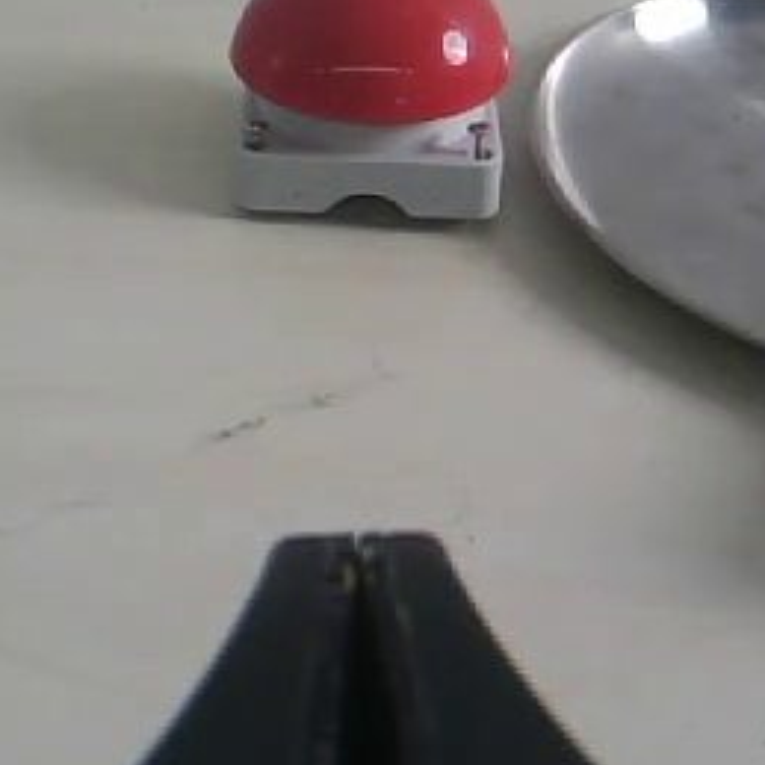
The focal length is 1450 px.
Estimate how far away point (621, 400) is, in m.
0.399
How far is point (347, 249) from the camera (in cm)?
45.1
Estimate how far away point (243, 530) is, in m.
0.350
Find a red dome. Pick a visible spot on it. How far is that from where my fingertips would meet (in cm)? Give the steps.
Where the fingertips would meet: pixel (363, 640), depth ≈ 12.0 cm
Red dome: pixel (370, 31), depth ≈ 43.8 cm
Ahead = object depth - fingertip depth = 43.8 - 12.0 = 31.8 cm
Right of the fingertips ≈ 0.7 cm
Down from the fingertips ≈ -9.9 cm
Total distance = √(ahead² + right² + down²) = √(31.8² + 0.7² + (-9.9)²) = 33.3 cm
